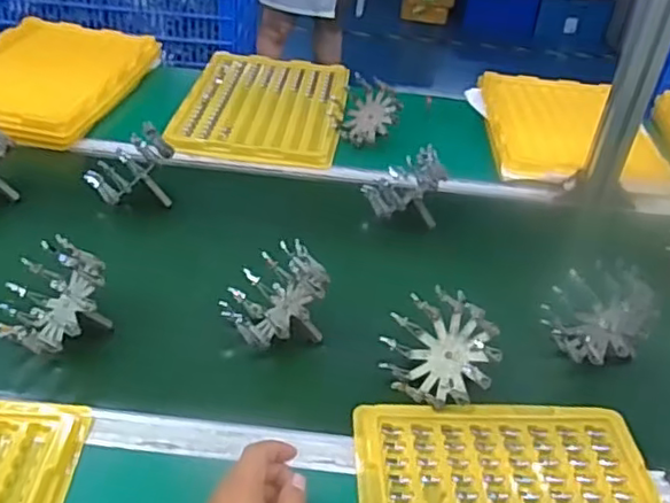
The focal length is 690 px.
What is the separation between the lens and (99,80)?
108.3 cm

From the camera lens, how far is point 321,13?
7.785 ft

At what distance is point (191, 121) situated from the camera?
1095 millimetres

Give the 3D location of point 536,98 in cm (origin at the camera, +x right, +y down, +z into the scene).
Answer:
(37.7, -28.7, 128.8)

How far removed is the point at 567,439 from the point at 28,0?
5.495 feet

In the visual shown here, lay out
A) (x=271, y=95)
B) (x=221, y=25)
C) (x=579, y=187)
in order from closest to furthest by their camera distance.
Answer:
1. (x=579, y=187)
2. (x=271, y=95)
3. (x=221, y=25)

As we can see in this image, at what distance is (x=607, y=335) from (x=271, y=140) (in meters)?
0.58

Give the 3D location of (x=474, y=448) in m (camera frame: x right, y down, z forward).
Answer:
(0.126, 0.178, 0.622)

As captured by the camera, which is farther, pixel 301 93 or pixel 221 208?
pixel 301 93

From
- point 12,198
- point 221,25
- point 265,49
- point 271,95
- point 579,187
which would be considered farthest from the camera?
point 265,49

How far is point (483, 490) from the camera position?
1.926 feet

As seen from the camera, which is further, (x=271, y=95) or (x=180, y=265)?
(x=271, y=95)

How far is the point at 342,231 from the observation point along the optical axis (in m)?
0.94

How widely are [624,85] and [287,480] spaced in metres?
0.68

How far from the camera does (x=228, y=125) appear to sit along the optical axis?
109.6 centimetres

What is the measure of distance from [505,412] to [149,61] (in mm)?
896

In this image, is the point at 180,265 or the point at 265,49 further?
the point at 265,49

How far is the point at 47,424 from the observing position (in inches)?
23.37

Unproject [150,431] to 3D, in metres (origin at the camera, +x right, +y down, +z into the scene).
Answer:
(-0.165, 0.161, 0.616)

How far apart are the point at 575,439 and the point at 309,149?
58.4 cm

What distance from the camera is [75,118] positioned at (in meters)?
1.02

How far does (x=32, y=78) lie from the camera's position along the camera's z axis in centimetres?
107.8

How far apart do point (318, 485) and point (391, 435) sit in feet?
0.27
